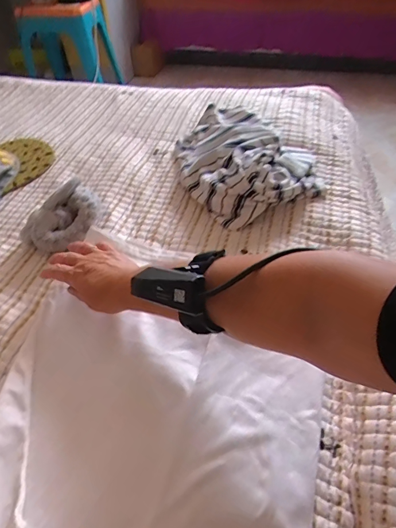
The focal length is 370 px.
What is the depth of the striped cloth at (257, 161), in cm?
66.4
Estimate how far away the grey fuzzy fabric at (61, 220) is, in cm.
56.0
